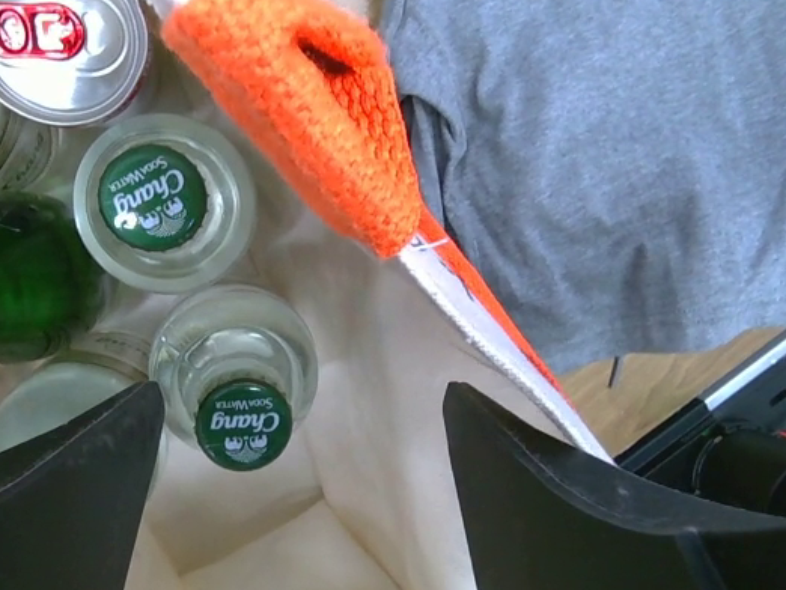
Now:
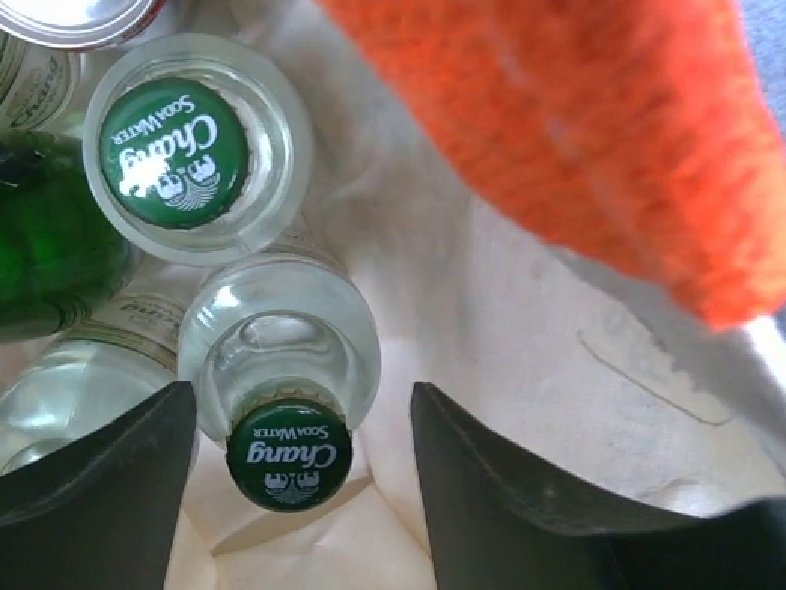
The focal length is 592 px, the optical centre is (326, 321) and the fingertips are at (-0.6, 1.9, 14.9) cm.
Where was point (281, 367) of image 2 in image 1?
[236, 363]
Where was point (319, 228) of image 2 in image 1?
[265, 269]
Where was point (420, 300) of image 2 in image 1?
[349, 327]
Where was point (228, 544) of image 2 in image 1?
[192, 563]
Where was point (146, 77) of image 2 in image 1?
[126, 145]
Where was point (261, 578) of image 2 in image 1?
[222, 585]
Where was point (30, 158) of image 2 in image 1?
[26, 211]
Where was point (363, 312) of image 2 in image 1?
[302, 329]
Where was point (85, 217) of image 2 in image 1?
[69, 259]
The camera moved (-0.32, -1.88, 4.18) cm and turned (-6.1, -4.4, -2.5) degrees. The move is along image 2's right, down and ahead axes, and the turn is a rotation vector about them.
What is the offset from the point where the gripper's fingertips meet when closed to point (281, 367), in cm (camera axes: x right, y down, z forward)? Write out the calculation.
Match in image 1: (236, 363)
Lens distortion: small
Corrected for the turn = (236, 363) rotated by (6.1, 4.4, 2.5) degrees = (282, 297)
Parallax in y = 297 − 367 = -70 px
Pixels from centre = 297 − 321 = -24 px
Depth = (focal length × move down − pixels from centre × move ahead) ÷ parallax = (592 × (-1.88) − (-24) × 4.18) ÷ (-70) = (-1112.96 − (-100.32)) ÷ (-70) = -1012.64 ÷ (-70) = 14.5 cm
Right of the camera = (x − centre x) × depth ÷ focal length = (281 − 326) × 14.5 ÷ 592 = -1.1 cm
Down from the camera = (y − centre y) × depth ÷ focal length = (367 − 321) × 14.5 ÷ 592 = 1.1 cm
Offset = (right, down, depth) − fingertips = (-1.1, 1.1, 14.5) − (-0.6, 1.9, 14.9) = (-0.5, -0.8, -0.4) cm
Between the fingers? yes
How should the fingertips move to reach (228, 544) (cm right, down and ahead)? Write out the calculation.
Match in image 1: (192, 563)
Lens distortion: small
Corrected for the turn = (192, 563) rotated by (6.1, 4.4, 2.5) degrees = (234, 485)
Parallax in y = 485 − 544 = -59 px
Pixels from centre = 485 − 321 = 164 px
Depth = (focal length × move down − pixels from centre × move ahead) ÷ parallax = (592 × (-1.88) − 164 × 4.18) ÷ (-59) = (-1112.96 − 685.52) ÷ (-59) = -1798.48 ÷ (-59) = 30.5 cm
Right of the camera = (x − centre x) × depth ÷ focal length = (228 − 326) × 30.5 ÷ 592 = -5.0 cm
Down from the camera = (y − centre y) × depth ÷ focal length = (544 − 321) × 30.5 ÷ 592 = 11.5 cm
Offset = (right, down, depth) − fingertips = (-5.0, 11.5, 30.5) − (-0.6, 1.9, 14.9) = (-4.4, 9.6, 15.6) cm
Between the fingers? no
